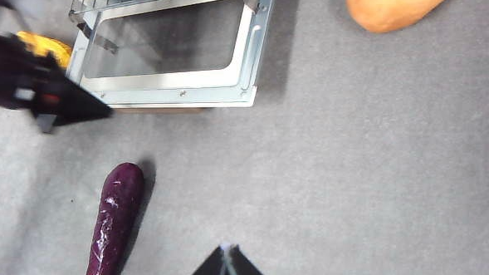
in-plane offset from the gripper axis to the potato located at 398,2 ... right by 146 mm and up by 100 mm
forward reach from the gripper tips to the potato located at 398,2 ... 244 mm
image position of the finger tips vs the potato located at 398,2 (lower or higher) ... lower
